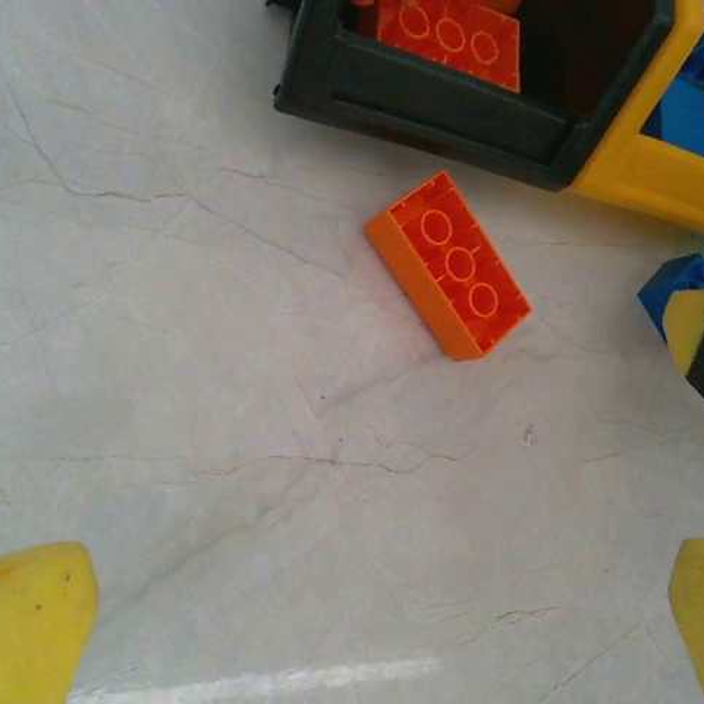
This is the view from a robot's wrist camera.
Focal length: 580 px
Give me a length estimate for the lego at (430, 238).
6.3 centimetres.
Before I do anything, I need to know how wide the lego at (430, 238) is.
3.6 centimetres.
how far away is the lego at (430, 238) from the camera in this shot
20.6 centimetres.
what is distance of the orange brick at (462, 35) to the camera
22.0 centimetres.
